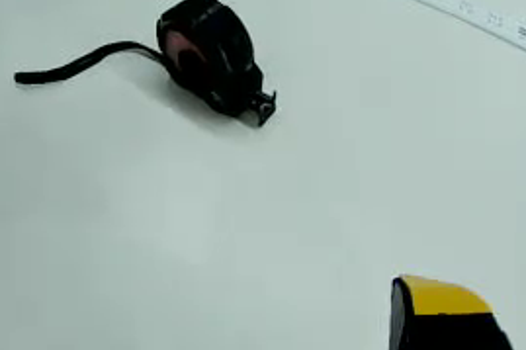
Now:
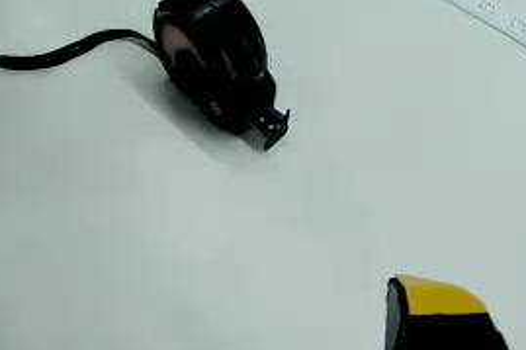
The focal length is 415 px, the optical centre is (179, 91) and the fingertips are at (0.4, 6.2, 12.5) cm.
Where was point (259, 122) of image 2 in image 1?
[251, 104]
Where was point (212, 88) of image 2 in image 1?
[211, 80]
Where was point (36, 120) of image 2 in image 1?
[52, 127]
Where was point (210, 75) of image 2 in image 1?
[210, 68]
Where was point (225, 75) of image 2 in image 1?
[223, 68]
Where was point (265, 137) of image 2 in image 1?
[258, 115]
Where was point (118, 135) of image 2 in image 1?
[126, 134]
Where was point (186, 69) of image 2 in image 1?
[189, 66]
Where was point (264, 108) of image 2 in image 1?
[255, 92]
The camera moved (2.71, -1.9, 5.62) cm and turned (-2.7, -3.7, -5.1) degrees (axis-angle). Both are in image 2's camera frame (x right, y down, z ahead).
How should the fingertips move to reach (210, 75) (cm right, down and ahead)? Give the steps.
Match in image 1: (210, 68)
Lens distortion: small
Corrected for the turn = (210, 68) rotated by (2.7, 3.7, 5.1) degrees = (240, 52)
Disparity in x = 240 - 210 = 30 px
Pixels from centre = 240 - 179 = 61 px
Depth = (focal length · move right - pixels from centre · move ahead) / disparity = (415 · 2.71 - 61 · 5.62) / 30 = (1124.65 - 342.82) / 30 = 781.83 / 30 = 26.1 cm
Right of the camera = (x - centre x) · depth / focal length = (210 - 179) · 26.1 / 415 = 1.9 cm
Down from the camera = (y - centre y) · depth / focal length = (75 - 91) · 26.1 / 415 = -1.0 cm
From the fingertips = (right, down, depth) - fingertips = (1.9, -1.0, 26.1) - (0.4, 6.2, 12.5) = (1.5, -7.2, 13.6) cm
Between the fingers? no
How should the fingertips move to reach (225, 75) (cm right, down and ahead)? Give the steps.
Match in image 1: (223, 68)
Lens distortion: small
Corrected for the turn = (223, 68) rotated by (2.7, 3.7, 5.1) degrees = (253, 53)
Disparity in x = 253 - 225 = 28 px
Pixels from centre = 253 - 179 = 74 px
Depth = (focal length · move right - pixels from centre · move ahead) / disparity = (415 · 2.71 - 74 · 5.62) / 28 = (1124.65 - 415.88) / 28 = 708.77 / 28 = 25.3 cm
Right of the camera = (x - centre x) · depth / focal length = (225 - 179) · 25.3 / 415 = 2.8 cm
Down from the camera = (y - centre y) · depth / focal length = (75 - 91) · 25.3 / 415 = -1.0 cm
From the fingertips = (right, down, depth) - fingertips = (2.8, -1.0, 25.3) - (0.4, 6.2, 12.5) = (2.4, -7.2, 12.8) cm
Between the fingers? no
